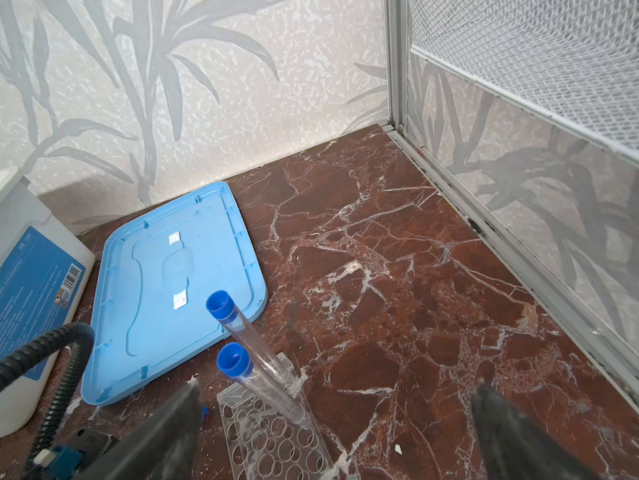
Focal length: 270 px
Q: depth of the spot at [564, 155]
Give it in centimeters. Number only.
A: 28.8
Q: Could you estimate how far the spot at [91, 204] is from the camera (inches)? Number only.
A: 24.3
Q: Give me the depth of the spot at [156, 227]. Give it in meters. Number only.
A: 0.537
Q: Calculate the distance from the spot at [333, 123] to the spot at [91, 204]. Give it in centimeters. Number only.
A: 56.1
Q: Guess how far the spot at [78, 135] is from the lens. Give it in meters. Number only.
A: 0.534
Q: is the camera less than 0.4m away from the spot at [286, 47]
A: no
